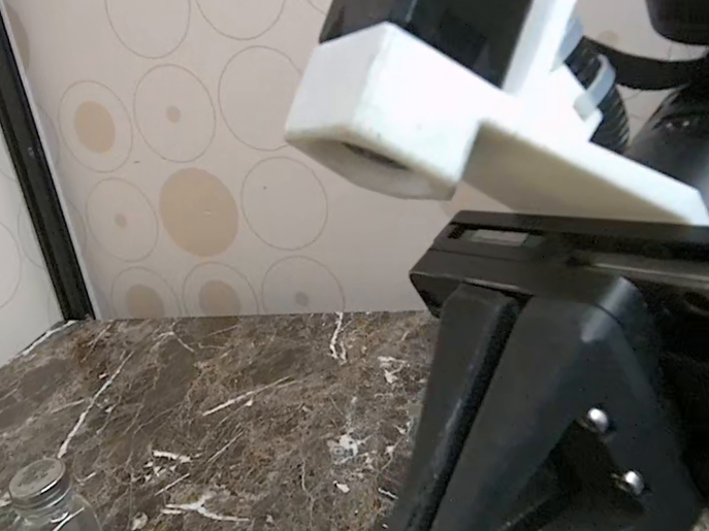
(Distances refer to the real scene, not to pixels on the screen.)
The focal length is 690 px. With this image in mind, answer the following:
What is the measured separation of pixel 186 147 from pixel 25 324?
0.979ft

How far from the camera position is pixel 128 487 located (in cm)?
51.5

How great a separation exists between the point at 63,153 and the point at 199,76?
221 millimetres

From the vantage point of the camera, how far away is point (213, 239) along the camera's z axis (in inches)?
32.28

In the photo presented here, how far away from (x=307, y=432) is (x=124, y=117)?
1.460 feet

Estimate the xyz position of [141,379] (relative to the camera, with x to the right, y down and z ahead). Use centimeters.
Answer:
(-21.3, 10.6, 66.1)

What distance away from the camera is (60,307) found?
88.8 cm

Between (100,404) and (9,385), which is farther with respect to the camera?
(9,385)

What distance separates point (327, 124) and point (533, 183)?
5.9cm

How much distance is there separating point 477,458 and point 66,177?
80.5 cm

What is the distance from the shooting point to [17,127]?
803mm

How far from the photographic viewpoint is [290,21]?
2.289ft

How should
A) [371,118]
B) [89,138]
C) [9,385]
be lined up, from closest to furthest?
[371,118], [9,385], [89,138]

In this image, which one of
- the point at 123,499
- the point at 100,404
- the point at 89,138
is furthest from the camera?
the point at 89,138

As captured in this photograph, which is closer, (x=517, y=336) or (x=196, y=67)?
(x=517, y=336)

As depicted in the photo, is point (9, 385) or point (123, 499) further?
point (9, 385)

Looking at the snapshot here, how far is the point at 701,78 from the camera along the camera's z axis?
0.206 meters

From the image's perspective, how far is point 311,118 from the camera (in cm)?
13.7

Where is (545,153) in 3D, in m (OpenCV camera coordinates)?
(0.037, -0.021, 0.143)

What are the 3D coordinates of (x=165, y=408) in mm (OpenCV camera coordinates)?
(-174, 121, 608)

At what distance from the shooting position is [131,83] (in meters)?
0.772

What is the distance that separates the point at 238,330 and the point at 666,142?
0.580 m

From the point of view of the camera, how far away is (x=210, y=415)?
588 mm
